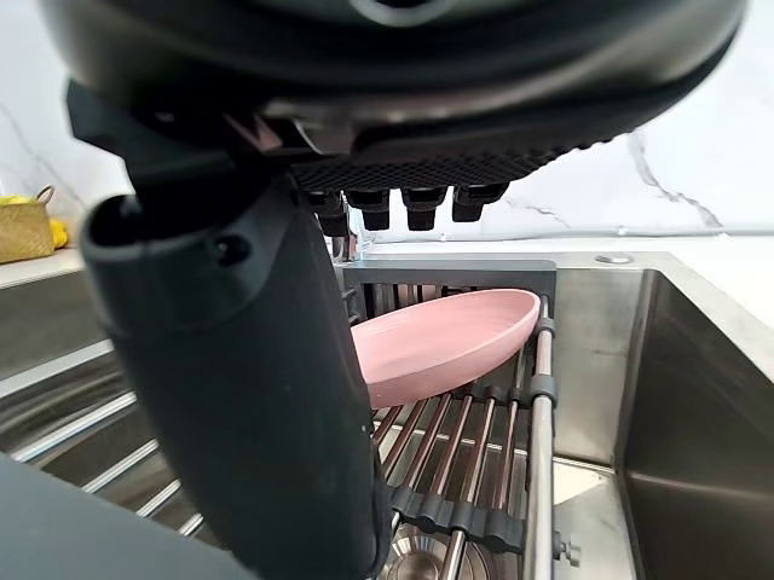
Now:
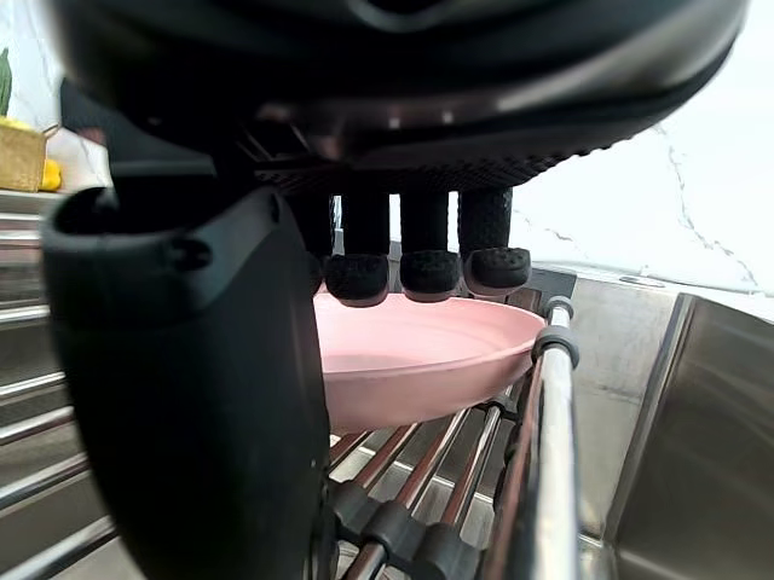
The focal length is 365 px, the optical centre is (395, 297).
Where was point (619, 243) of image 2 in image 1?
[596, 210]
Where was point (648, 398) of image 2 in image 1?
[632, 354]
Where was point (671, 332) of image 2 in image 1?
[642, 301]
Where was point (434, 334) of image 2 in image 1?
[457, 342]
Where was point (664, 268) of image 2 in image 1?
[636, 224]
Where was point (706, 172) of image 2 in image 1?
[662, 133]
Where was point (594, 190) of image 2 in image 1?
[566, 167]
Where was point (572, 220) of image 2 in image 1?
[551, 197]
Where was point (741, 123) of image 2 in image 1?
hidden
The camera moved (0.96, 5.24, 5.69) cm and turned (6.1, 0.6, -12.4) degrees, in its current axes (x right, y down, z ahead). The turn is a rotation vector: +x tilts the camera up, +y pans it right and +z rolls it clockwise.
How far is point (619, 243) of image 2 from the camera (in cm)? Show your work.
Match in image 1: (596, 210)
Lens distortion: small
Without the rotation = (596, 210) rotated by (-6.1, -0.6, 12.4) degrees = (598, 294)
Shift in y = 294 - 243 = 51 px
Pixels from centre = 294 - 297 = -3 px
Depth = (focal length * move down - pixels from centre * move ahead) / shift = (365 * 5.24 - (-3) * 5.69) / 51 = (1912.6 - (-17.07)) / 51 = 1929.67 / 51 = 37.8 cm
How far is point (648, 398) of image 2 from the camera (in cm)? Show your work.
Match in image 1: (632, 354)
Lens distortion: small
Without the rotation = (632, 354) rotated by (-6.1, -0.6, 12.4) degrees = (611, 445)
Shift in y = 445 - 398 = 47 px
Pixels from centre = 445 - 297 = 148 px
Depth = (focal length * move down - pixels from centre * move ahead) / shift = (365 * 5.24 - 148 * 5.69) / 47 = (1912.6 - 842.12) / 47 = 1070.48 / 47 = 22.8 cm
